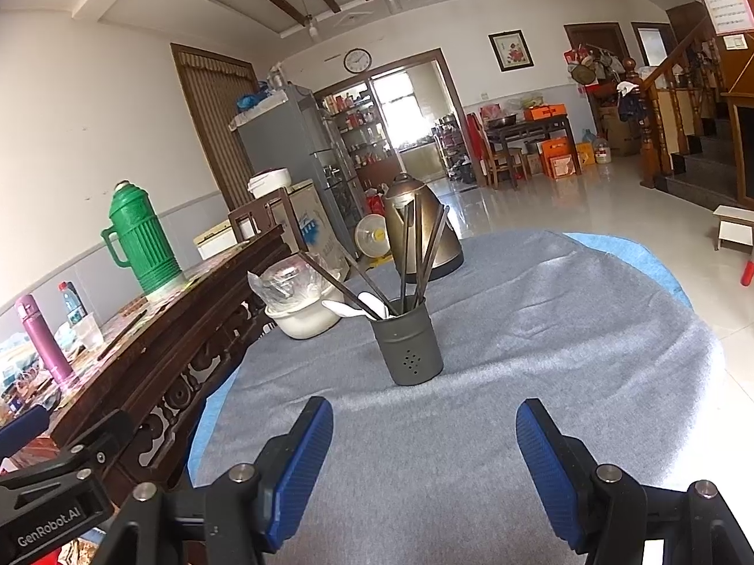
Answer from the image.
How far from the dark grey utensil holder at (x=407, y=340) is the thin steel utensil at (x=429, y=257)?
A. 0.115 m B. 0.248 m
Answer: A.
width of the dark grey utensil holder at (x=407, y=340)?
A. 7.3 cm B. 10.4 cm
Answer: A.
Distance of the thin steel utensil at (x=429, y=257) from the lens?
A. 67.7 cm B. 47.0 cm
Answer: B.
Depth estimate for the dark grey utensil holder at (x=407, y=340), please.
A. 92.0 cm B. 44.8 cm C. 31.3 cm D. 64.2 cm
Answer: B.
